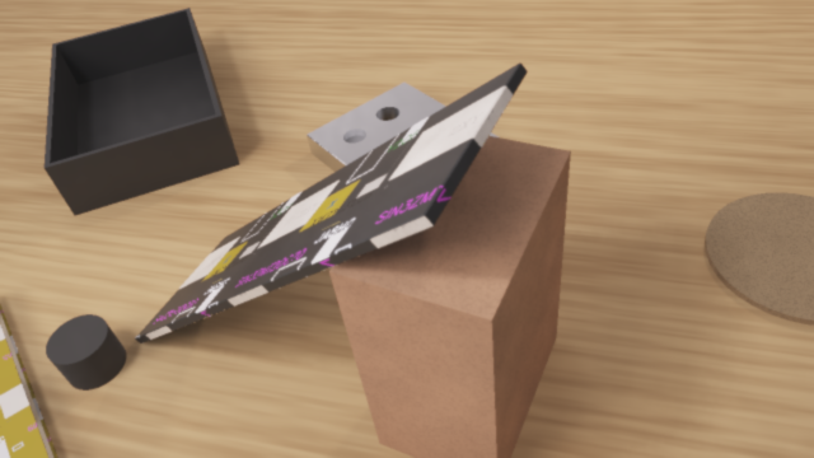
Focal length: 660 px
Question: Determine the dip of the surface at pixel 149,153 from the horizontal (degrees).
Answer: 90°

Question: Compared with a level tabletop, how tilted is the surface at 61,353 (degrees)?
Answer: 0°

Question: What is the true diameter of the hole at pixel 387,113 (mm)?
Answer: 18 mm

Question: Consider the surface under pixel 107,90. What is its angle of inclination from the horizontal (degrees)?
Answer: 0°

